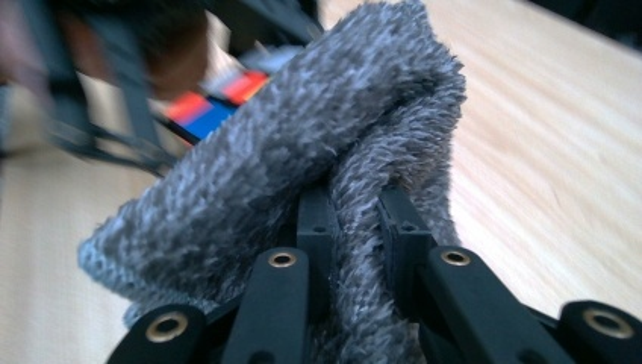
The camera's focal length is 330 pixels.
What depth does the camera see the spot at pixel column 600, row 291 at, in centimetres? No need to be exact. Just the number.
19
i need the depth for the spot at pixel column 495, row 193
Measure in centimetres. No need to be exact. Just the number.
24
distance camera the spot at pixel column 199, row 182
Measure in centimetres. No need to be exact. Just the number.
8
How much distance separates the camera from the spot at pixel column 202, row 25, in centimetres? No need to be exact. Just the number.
14
